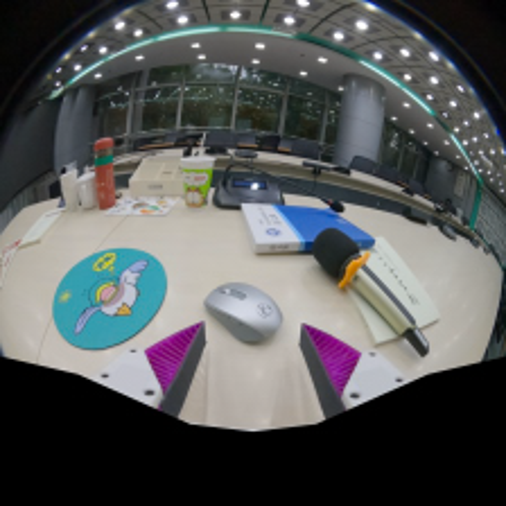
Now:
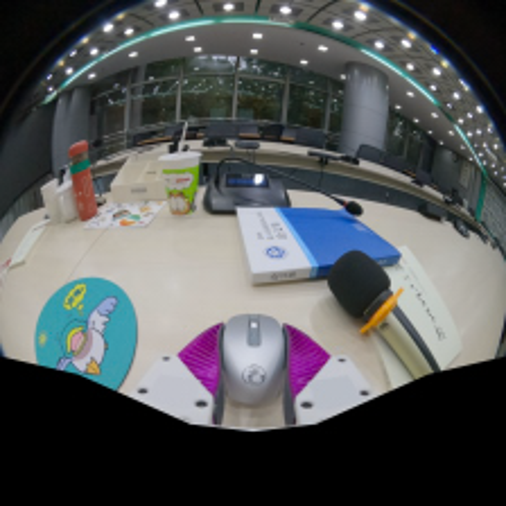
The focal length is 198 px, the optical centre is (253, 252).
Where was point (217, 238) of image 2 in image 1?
[227, 224]
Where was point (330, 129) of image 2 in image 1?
[326, 141]
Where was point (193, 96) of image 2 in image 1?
[193, 103]
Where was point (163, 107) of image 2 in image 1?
[163, 113]
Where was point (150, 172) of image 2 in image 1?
[166, 172]
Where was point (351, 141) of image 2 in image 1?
[345, 152]
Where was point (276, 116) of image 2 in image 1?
[274, 127]
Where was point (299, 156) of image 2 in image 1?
[294, 167]
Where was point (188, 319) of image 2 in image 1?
[209, 273]
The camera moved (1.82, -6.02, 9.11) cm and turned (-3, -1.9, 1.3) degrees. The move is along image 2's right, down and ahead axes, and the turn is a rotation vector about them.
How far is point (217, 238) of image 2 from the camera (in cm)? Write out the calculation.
Same point in image 1: (227, 224)
Lens distortion: small
Without the rotation = (227, 224) rotated by (3, 1.9, -1.3) degrees = (233, 214)
Disparity in y = 214 - 238 = -24 px
Pixels from centre = 214 - 252 = -38 px
Depth = (focal length × move down - pixels from centre × move ahead) / disparity = (198 × (-6.02) - (-38) × 9.11) / (-24) = (-1191.96 - (-346.18)) / (-24) = -845.78 / (-24) = 35.2 cm
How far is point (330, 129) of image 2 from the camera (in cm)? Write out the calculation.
Same point in image 1: (326, 141)
Lens distortion: too large to triangulate
Depth ≈ 442.4 cm
